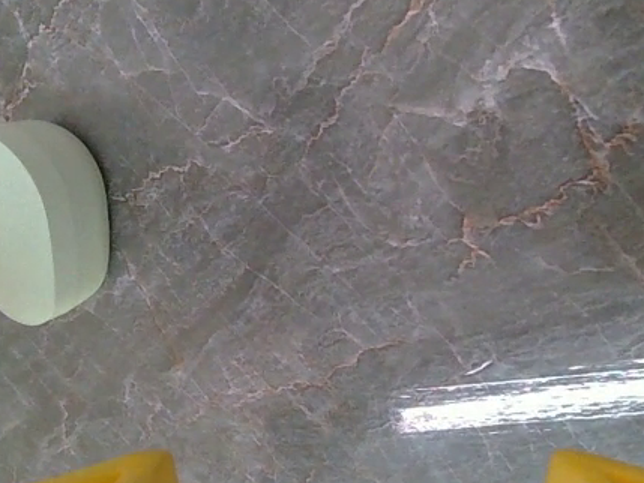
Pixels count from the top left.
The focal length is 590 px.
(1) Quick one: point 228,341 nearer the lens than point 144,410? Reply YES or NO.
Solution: YES
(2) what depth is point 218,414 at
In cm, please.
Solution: 19
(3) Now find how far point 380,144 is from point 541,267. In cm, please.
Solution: 4
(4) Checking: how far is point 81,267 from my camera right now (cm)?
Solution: 17
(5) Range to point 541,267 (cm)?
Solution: 12
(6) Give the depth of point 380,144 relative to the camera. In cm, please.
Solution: 13
